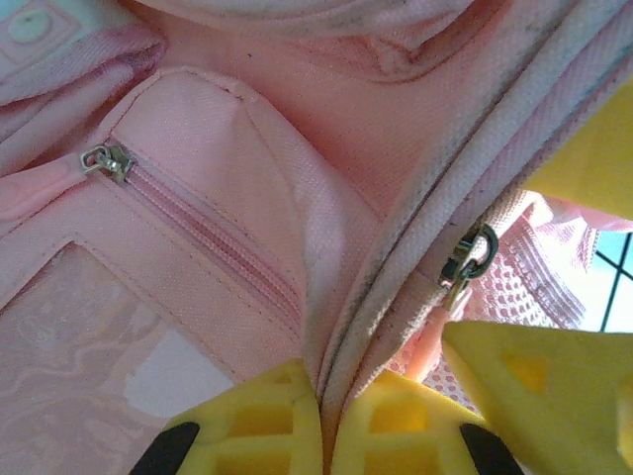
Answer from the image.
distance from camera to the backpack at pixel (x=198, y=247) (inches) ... 4
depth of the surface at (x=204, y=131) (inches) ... 4
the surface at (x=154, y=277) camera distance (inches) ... 4
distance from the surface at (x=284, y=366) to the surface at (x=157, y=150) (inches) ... 3
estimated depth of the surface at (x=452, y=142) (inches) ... 3
